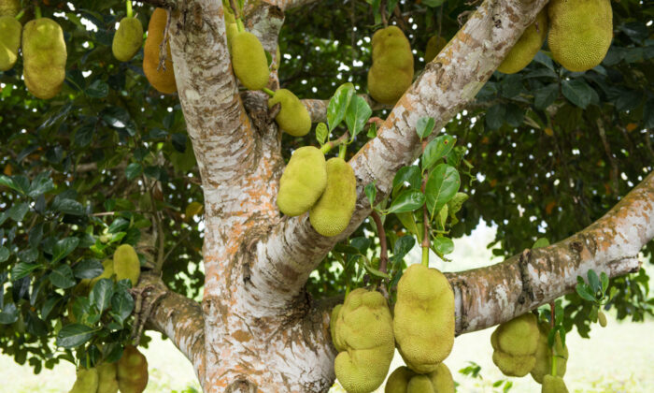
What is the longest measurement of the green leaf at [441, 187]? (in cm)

I'd put the green leaf at [441, 187] at 16.8 cm.

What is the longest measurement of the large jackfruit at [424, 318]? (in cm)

I'd put the large jackfruit at [424, 318] at 33.4 cm.

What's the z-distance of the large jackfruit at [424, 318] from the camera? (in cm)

I'd estimate 277.4 cm.

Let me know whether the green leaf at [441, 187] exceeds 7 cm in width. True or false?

True

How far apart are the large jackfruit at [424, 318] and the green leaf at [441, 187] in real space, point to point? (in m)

Around 0.421 m, point to point.

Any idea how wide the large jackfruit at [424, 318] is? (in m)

It measures about 0.188 m.

